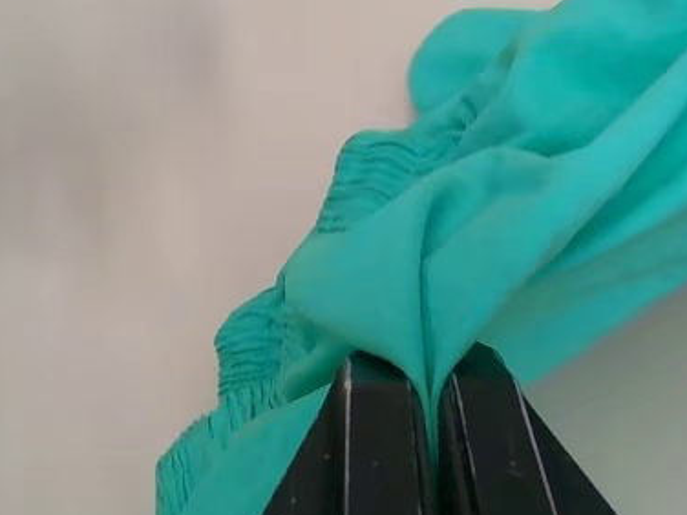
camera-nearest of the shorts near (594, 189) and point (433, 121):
The shorts near (594, 189)
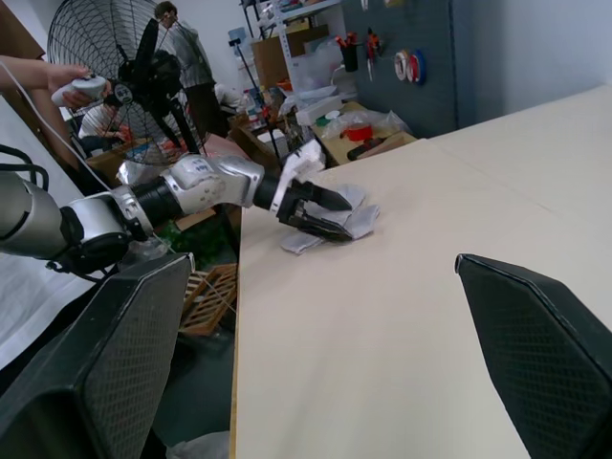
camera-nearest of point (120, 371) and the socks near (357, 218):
Point (120, 371)
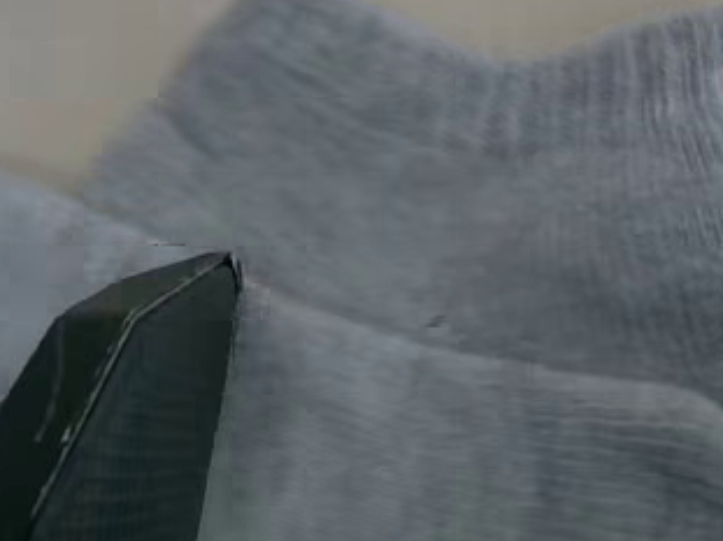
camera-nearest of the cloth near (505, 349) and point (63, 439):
Point (63, 439)
